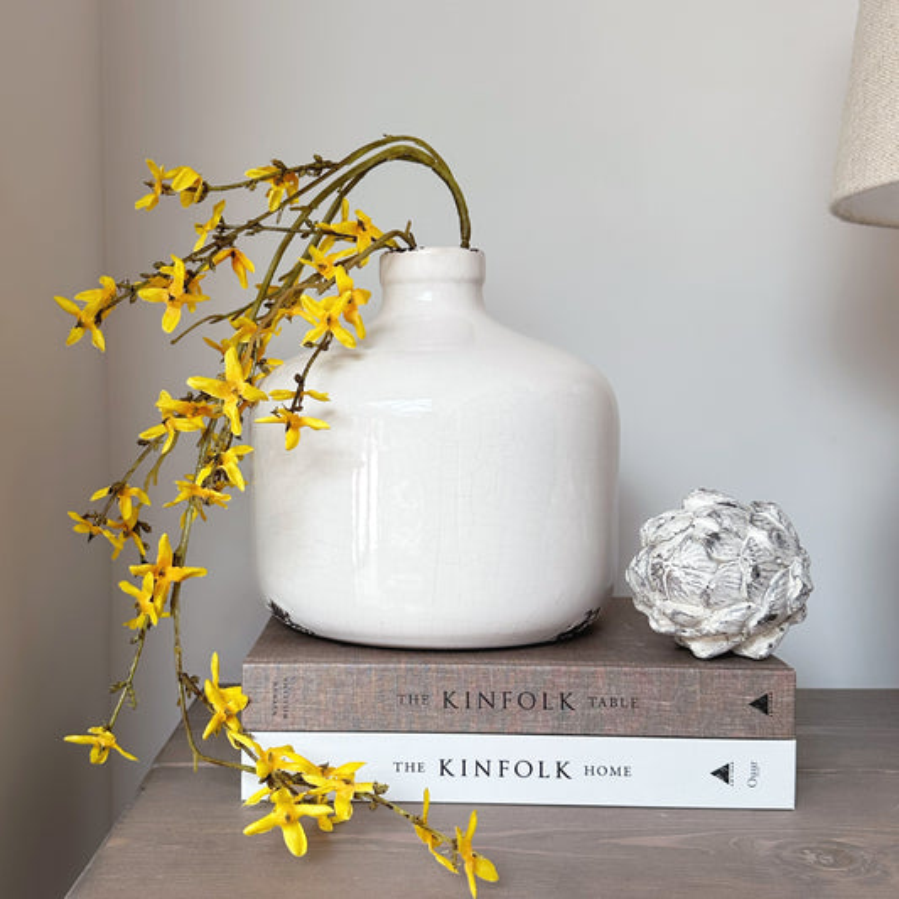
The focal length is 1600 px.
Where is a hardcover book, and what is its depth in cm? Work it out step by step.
Pixel: (516, 685)
Edges: (243, 685), (790, 690)
Span in pixels = √((790 - 243)² + (690 - 685)²) = 547 px
Real span ≈ 28.4 cm
Distance = focal length · real span / span in pixels = 1600 · 28.4 / 547 = 83.1 cm
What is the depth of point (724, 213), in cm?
110.6
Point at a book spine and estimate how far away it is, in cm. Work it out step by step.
Pixel: (560, 768)
Edges: (247, 778), (793, 778)
Span in pixels = 793 - 247 = 546 px
Real span ≈ 28.5 cm
Distance = focal length · real span / span in pixels = 1600 · 28.5 / 546 = 83.5 cm
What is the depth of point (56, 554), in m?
1.01
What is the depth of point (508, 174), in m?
1.10
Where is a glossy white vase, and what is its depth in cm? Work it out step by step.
Pixel: (442, 478)
Edges: (392, 643), (483, 255)
Span in pixels = √((483 - 392)² + (643 - 255)²) = 399 px
Real span ≈ 21.0 cm
Distance = focal length · real span / span in pixels = 1600 · 21.0 / 399 = 84.2 cm
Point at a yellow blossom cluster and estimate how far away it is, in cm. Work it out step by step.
Pixel: (225, 434)
Edges: (245, 832), (252, 171)
Span in pixels = √((252 - 245)² + (832 - 171)²) = 661 px
Real span ≈ 34.1 cm
Distance = focal length · real span / span in pixels = 1600 · 34.1 / 661 = 82.5 cm
